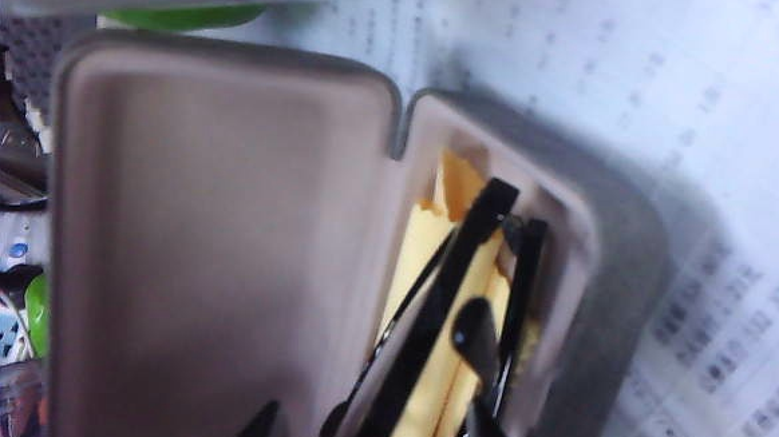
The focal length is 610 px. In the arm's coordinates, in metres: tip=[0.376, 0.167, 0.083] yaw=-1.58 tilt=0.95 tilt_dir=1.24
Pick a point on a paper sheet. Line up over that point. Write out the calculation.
Paper sheet: at (665, 18)
Spot straight below the gripper: (481, 356)
Offset right in the picture ≈ 0.014 m
Offset up in the picture ≈ 0.059 m
Picture right, in the arm's axes = (cos(yaw), sin(yaw)) = (cos(-1.58), sin(-1.58)) = (-0.009, -1.000)
Picture up, in the arm's axes = (-sin(yaw), cos(yaw)) = (1.000, -0.009)
Move = offset right × picture right + offset up × picture up = 0.014 × (-0.009, -1.000) + 0.059 × (1.000, -0.009) = (0.059, -0.015) m
New position = tip + move = (0.376, 0.167) + (0.059, -0.015) = (0.435, 0.152) m
Distance to move = √(0.059² + (-0.015)²) = 0.061 m
Already lined up (within 0.02 m)? 0.061 ≥ 0.02, so no
